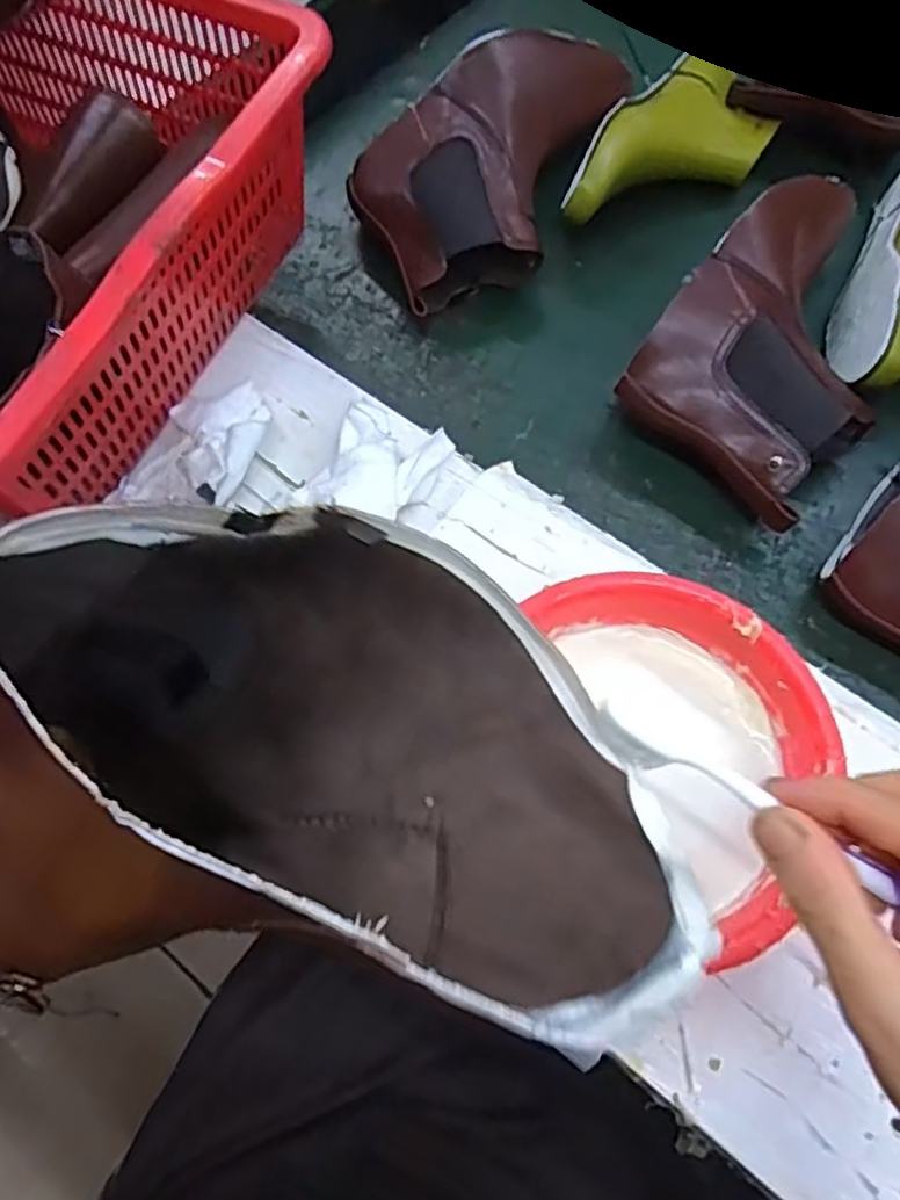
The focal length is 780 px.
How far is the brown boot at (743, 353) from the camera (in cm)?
54.7
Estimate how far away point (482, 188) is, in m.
0.589
